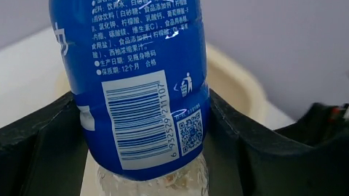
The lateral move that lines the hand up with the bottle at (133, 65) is 2 millimetres to the left.
